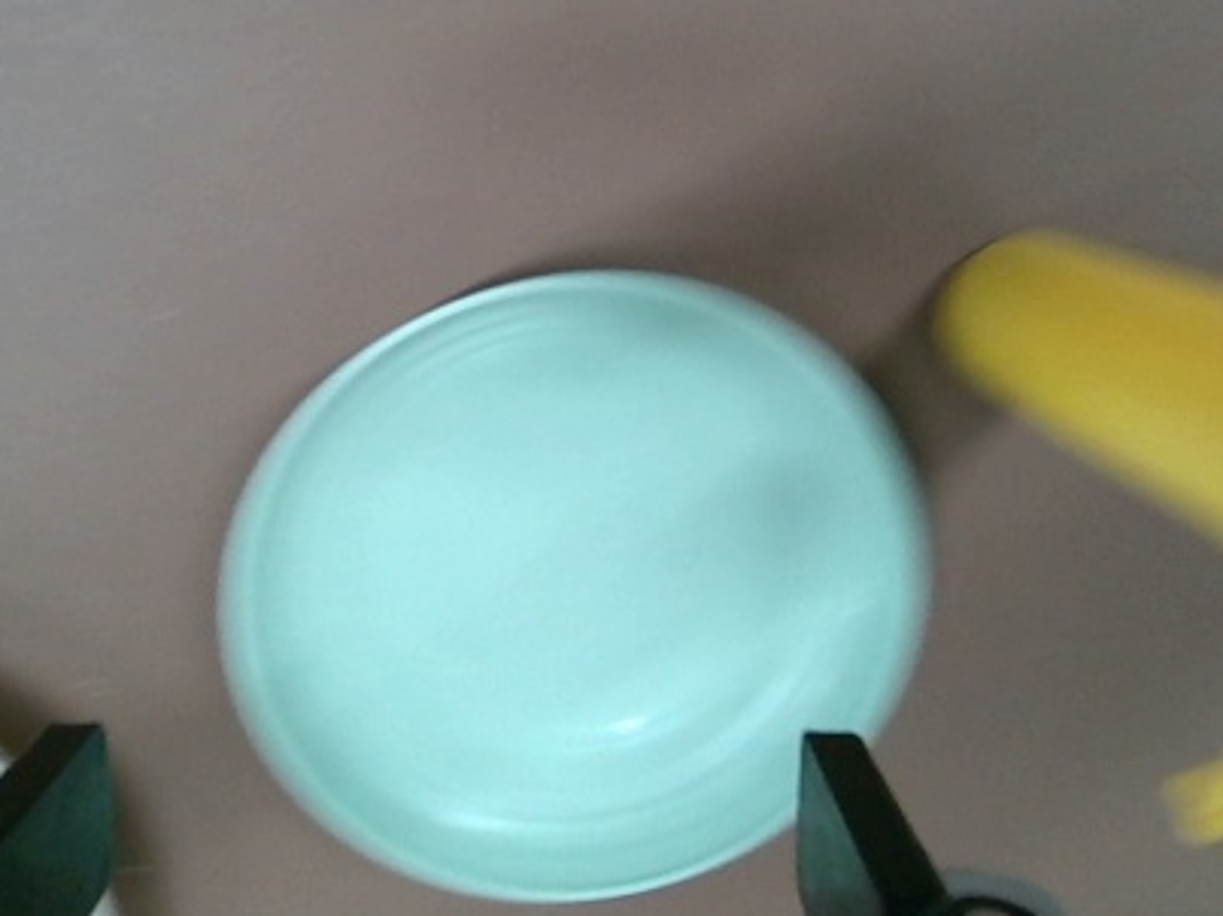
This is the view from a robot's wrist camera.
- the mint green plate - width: 20.3 centimetres
